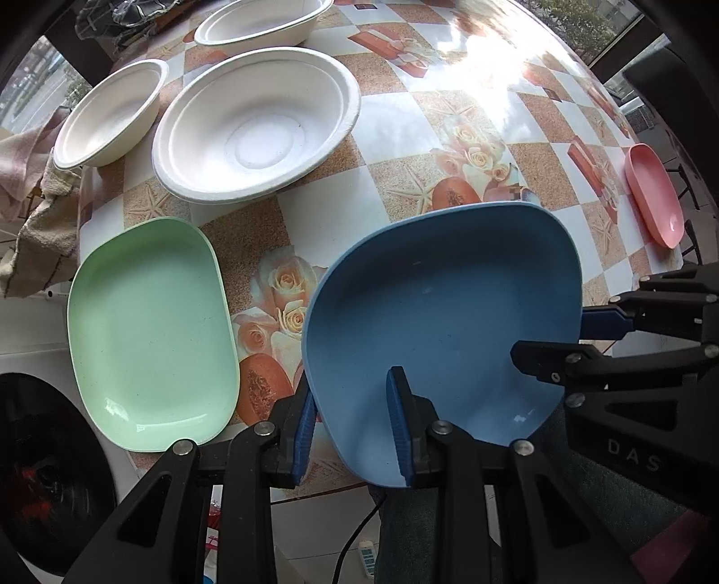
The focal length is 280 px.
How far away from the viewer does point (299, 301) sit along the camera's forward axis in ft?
0.46

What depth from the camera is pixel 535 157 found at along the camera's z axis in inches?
6.10

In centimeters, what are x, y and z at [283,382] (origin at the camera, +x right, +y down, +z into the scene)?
(-3.6, 4.0, 13.8)

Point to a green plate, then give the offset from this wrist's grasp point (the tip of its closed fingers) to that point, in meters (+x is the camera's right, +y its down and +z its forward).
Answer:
(148, 332), offset (-0.123, -0.019, 0.003)

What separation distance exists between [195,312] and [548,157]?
0.28 m

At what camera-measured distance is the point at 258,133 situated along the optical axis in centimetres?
14.1

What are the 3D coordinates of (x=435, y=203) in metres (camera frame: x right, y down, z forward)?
(0.047, -0.059, 0.145)

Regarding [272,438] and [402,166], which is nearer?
[272,438]

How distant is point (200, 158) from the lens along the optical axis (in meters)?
0.13

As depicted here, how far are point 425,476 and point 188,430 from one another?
14.1 centimetres

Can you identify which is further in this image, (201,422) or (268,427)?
(201,422)

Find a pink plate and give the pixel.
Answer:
(654, 197)

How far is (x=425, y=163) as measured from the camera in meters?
0.15

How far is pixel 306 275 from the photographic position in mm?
140

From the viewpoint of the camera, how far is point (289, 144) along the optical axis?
141mm

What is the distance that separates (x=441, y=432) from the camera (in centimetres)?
7.3

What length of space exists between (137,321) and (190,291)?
0.04 meters

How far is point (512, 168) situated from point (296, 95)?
0.15 m

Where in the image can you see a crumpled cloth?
(35, 215)
